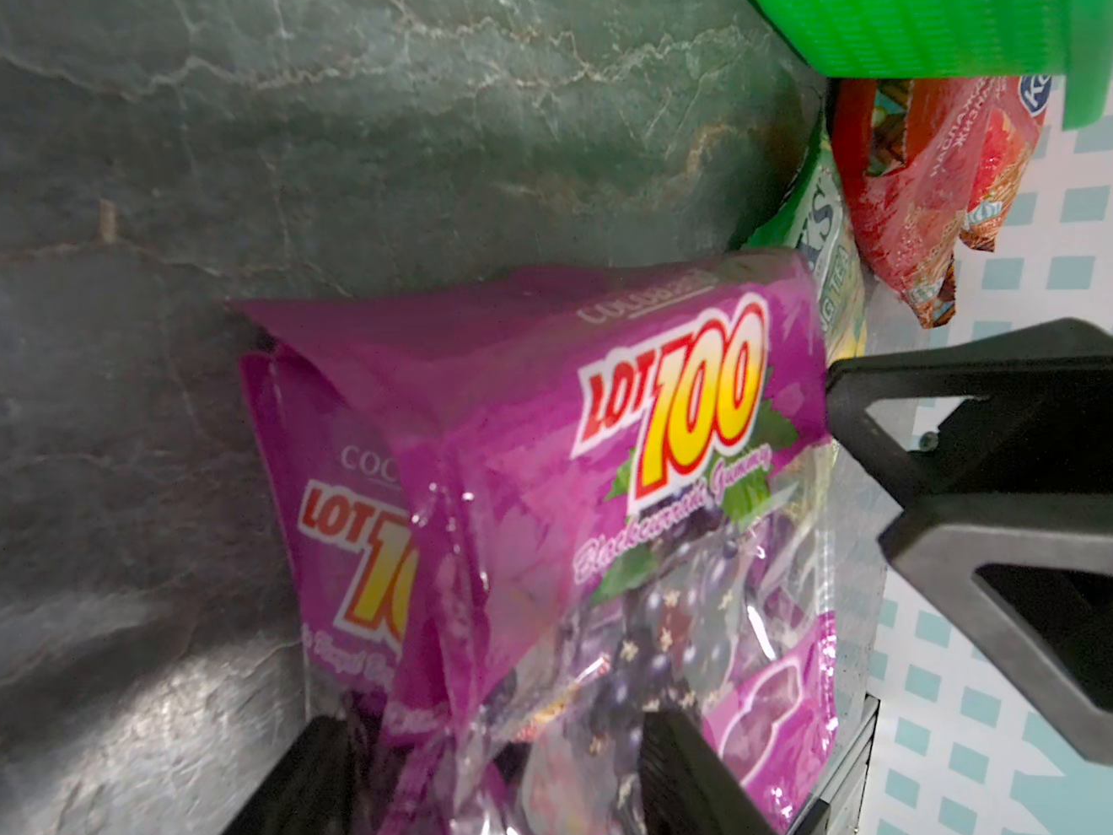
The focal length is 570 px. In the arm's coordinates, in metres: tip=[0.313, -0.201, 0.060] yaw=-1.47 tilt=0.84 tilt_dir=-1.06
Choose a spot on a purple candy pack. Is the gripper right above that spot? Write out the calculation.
Purple candy pack: pixel (545, 456)
Spot straight below the gripper: (489, 750)
Gap right in the image ≈ 0.005 m
Gap up in the image ≈ 0.048 m
Image right, in the arm's axes = (cos(yaw), sin(yaw)) = (cos(-1.47), sin(-1.47)) = (0.101, -0.995)
Image up, in the arm's axes = (-sin(yaw), cos(yaw)) = (0.995, 0.101)
Move = gap right × image right + gap up × image up = 0.005 × (0.101, -0.995) + 0.048 × (0.995, 0.101) = (0.048, 0.000) m
New position = tip + move = (0.313, -0.201) + (0.048, 0.000) = (0.361, -0.201) m
Length of the move = √(0.048² + 0.000²) = 0.048 m
Lined up (within 0.02 m)? 0.048 ≥ 0.02, so no
